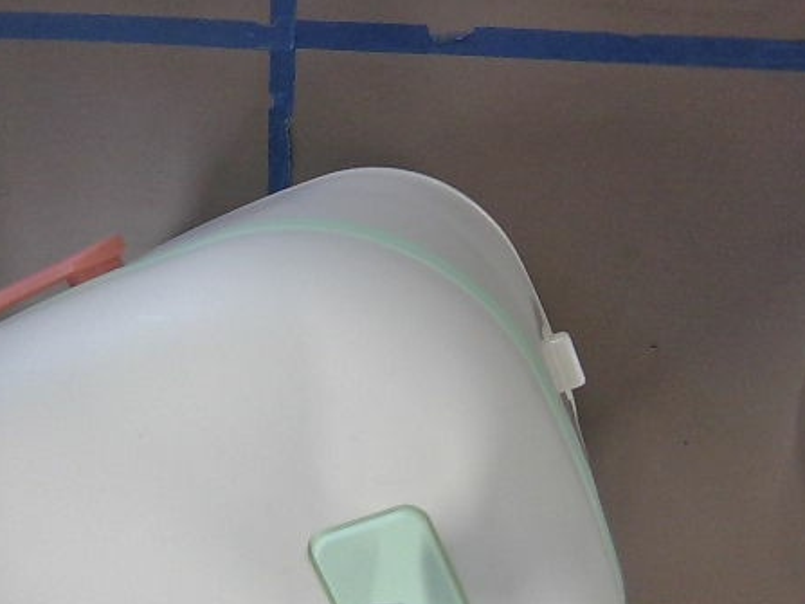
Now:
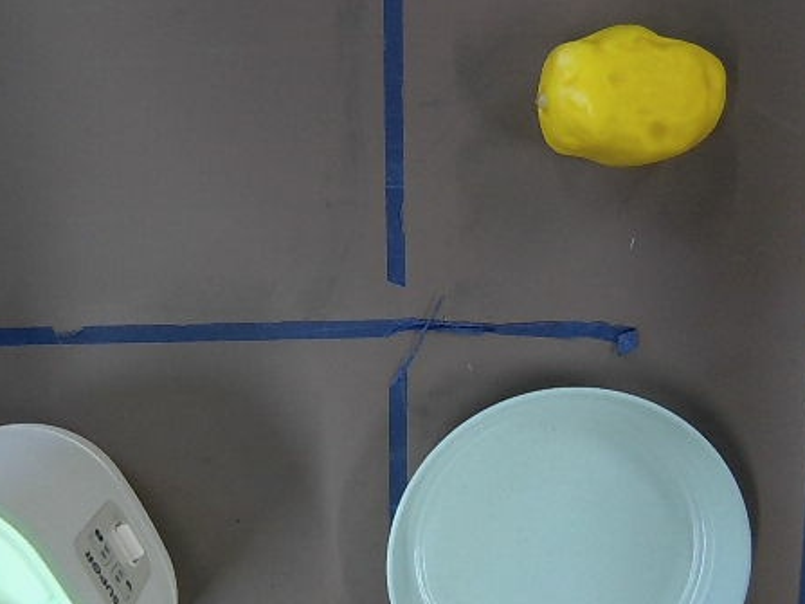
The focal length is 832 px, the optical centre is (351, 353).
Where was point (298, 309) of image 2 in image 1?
out of view
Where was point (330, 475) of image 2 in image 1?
out of view
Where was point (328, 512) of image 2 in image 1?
[798, 351]
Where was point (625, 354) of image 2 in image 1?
out of view
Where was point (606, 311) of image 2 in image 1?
out of view
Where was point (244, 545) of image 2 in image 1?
[656, 381]
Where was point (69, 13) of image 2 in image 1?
out of view
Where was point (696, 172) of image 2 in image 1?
out of view
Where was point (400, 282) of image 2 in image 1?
out of view
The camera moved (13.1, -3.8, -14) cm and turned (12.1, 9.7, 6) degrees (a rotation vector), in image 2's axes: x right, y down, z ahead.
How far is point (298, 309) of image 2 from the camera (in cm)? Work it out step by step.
Same point in image 1: out of view, so can't triangulate
Depth by eye ≈ 45.9 cm
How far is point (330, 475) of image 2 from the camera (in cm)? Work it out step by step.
Same point in image 1: out of view, so can't triangulate
Depth by eye ≈ 47.3 cm
